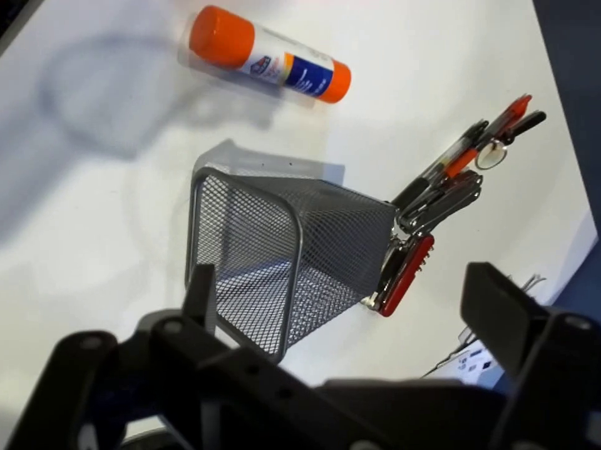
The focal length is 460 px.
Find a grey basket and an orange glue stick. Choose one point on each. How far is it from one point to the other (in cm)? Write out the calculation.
Grey basket: pixel (340, 240), depth ~ 26.7 cm
Orange glue stick: pixel (270, 55), depth ~ 26.2 cm
Offset across the image ~ 11.3 cm
Depth offset = 26.7 - 26.2 = 0.5 cm
Total distance = sqrt(offset across the image**2 + depth offset**2) = sqrt(11.3**2 + 0.5**2) = 11.3 cm
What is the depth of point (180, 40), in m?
0.261
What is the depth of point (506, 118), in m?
0.436
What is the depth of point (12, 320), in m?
0.263
